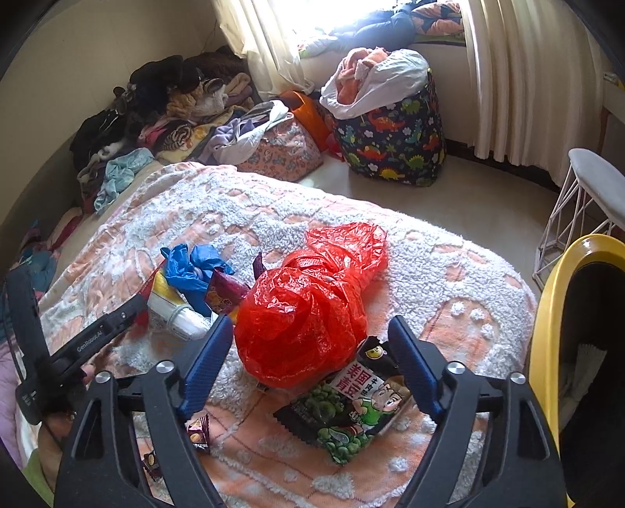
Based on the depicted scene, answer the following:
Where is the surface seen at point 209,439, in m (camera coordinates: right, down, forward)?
(-0.068, 0.123, 0.115)

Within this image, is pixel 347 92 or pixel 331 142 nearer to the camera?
pixel 347 92

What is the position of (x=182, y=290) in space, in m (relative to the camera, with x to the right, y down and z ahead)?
(-0.106, 0.028, 0.177)

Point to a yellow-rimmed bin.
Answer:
(555, 332)

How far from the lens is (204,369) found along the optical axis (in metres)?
0.078

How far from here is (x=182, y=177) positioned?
18.77 inches

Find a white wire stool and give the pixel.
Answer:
[586,195]

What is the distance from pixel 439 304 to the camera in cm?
15.2

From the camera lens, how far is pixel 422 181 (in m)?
0.962

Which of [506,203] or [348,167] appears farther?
[348,167]

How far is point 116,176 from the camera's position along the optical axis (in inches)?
34.61

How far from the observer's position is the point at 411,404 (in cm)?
11.5

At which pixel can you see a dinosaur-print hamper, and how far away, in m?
(391,133), 0.817 m

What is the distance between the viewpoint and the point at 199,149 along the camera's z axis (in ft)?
4.186

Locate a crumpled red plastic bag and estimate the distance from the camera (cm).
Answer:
(309, 309), 10.2 cm

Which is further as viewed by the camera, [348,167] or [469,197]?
[348,167]

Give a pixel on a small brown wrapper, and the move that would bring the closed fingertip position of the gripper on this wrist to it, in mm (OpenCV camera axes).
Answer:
(198,428), offset (-80, 84, -7)

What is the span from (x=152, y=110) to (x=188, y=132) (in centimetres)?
30.6

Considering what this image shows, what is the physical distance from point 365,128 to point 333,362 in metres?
0.975

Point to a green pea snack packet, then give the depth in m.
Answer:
[352, 406], 0.114 m

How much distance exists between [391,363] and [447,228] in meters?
0.862

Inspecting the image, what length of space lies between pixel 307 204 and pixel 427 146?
0.860m

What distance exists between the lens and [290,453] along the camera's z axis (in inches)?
4.23
